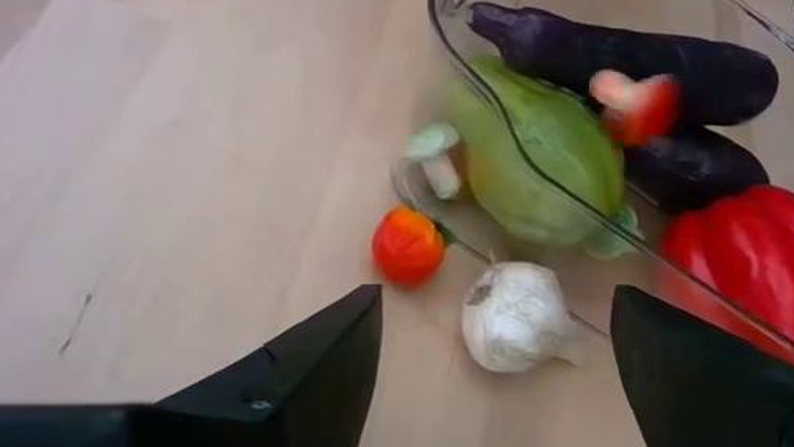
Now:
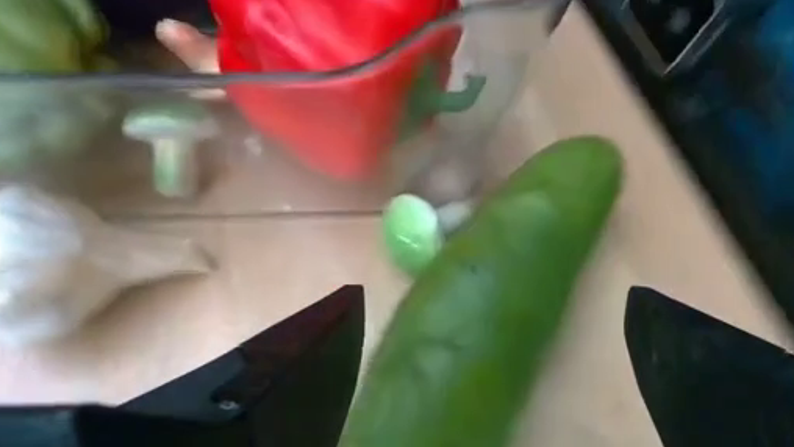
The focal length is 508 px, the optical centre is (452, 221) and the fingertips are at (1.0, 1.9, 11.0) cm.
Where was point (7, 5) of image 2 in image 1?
[610, 153]
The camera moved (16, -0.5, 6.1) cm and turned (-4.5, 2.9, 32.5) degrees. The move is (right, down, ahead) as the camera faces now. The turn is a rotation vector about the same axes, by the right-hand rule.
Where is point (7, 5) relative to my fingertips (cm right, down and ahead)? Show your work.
Same point in image 1: (610, 153)
Lens distortion: small
Without the rotation = (610, 153) rotated by (4.5, -2.9, -32.5) degrees = (514, 47)
Parallax in x = 514 - 7 = 507 px
Pixels from centre = 514 - 452 = 62 px
Depth = (focal length · move right - pixels from centre · move ahead) / parallax = (508 · 16 - 62 · 6.1) / 507 = (8128 - 378.2) / 507 = 7749.8 / 507 = 15.3 cm
Right of the camera ≈ -13.6 cm
Down from the camera ≈ -6.6 cm
Offset = (right, down, depth) - fingertips = (-13.6, -6.6, 15.3) - (1.0, 1.9, 11.0) = (-14.6, -8.5, 4.3) cm
Between the fingers? no
